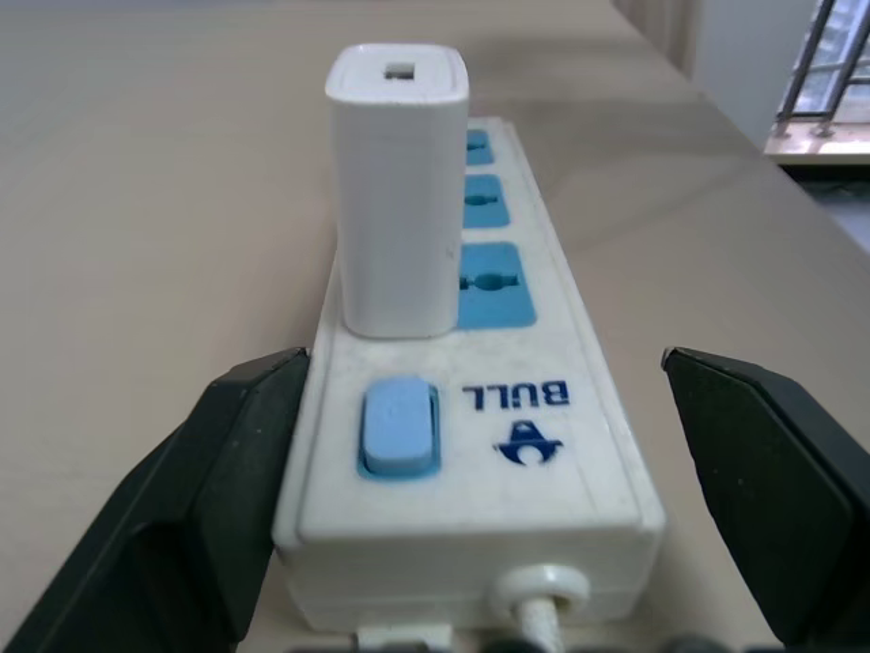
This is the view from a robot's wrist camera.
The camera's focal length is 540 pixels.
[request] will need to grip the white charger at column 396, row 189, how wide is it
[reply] Approximately 0.021 m
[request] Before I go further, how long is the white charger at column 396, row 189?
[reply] Approximately 0.056 m
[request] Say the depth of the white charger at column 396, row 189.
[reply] Approximately 0.088 m
